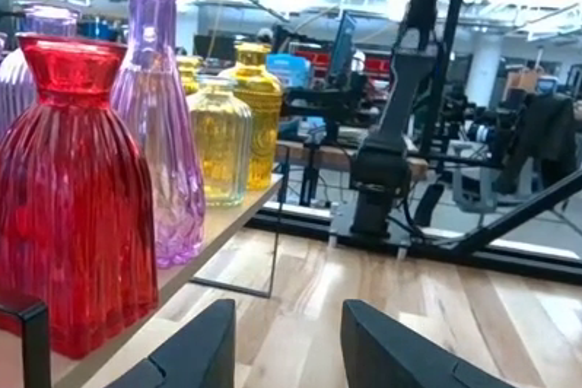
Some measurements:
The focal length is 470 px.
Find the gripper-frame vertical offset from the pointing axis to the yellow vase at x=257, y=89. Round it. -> Move the gripper 4cm up.
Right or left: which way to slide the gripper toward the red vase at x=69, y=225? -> Left, judging by the image.
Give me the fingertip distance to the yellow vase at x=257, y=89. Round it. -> Something like 33cm.
